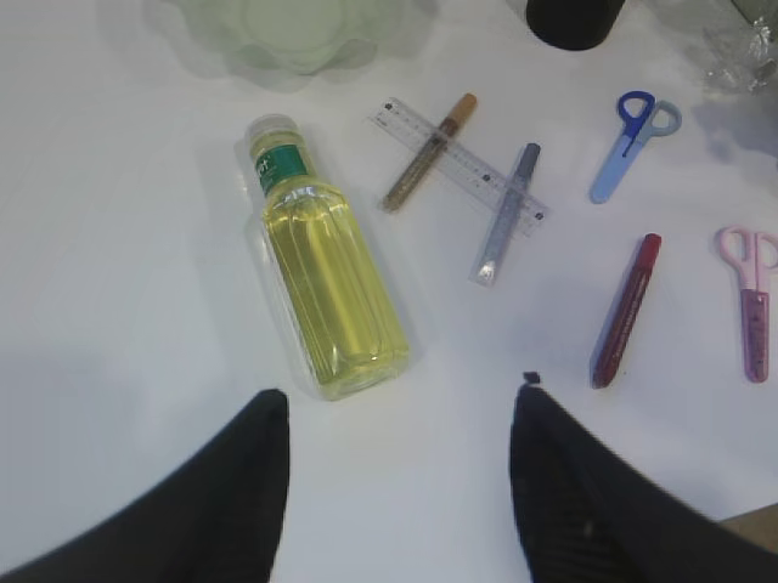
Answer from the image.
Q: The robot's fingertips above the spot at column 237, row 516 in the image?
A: yes
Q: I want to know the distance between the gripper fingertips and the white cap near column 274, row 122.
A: approximately 34.7 cm
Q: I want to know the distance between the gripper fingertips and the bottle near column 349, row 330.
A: approximately 23.7 cm
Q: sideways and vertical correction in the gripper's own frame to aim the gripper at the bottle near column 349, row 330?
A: left 2.8 cm and down 8.8 cm
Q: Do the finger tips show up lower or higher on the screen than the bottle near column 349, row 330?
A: lower
